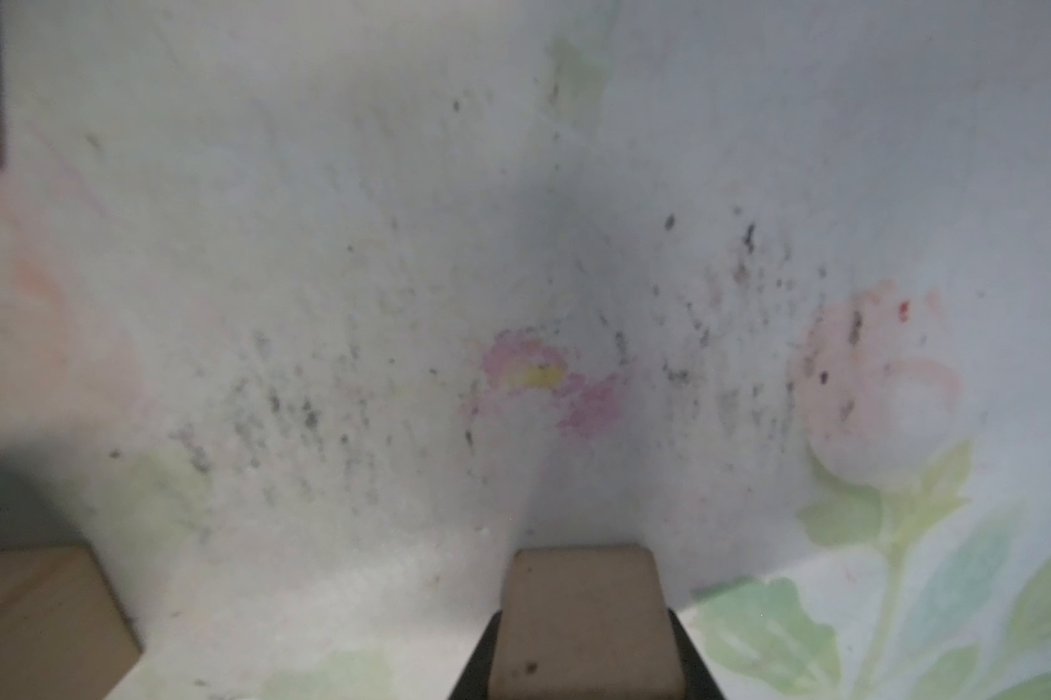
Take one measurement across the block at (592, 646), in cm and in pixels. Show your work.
Real size ≈ 3.1 cm
Opposite edges: (496, 646), (675, 646)
Size in the image = 675 - 496 = 179 px
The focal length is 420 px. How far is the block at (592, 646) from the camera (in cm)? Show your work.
Distance = focal length × real size / size in the image = 420 × 3.1 / 179 = 7.3 cm
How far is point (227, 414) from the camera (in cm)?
7.7
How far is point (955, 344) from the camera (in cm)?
8.4
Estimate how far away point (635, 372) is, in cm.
8.0
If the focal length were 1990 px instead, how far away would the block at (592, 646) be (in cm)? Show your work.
Distance = focal length × real size / size in the image = 1990 × 3.1 / 179 = 34.5 cm
